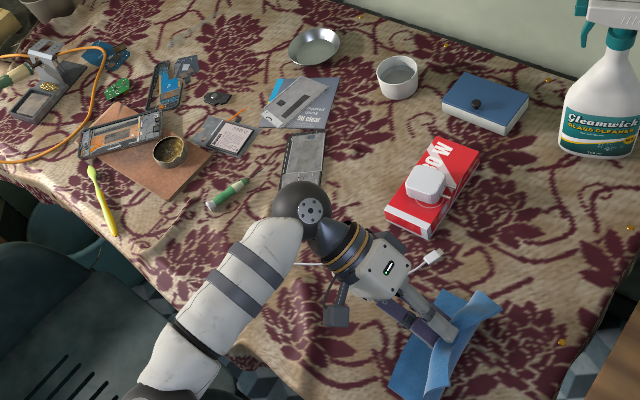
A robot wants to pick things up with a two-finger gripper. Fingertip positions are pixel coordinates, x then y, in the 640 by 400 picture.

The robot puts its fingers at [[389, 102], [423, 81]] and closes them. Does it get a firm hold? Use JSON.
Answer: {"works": true}

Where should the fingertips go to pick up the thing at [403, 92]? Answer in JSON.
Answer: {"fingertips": [[376, 96], [425, 86]]}

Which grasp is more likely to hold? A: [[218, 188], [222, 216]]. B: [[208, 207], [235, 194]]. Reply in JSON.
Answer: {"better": "A", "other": "finger_hits_object"}

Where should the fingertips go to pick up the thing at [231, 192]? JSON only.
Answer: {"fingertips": [[226, 182], [249, 197]]}

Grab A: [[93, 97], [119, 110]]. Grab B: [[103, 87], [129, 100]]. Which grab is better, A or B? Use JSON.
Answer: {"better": "B", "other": "slips"}

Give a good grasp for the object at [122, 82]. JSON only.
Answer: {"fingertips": [[101, 104], [136, 79]]}

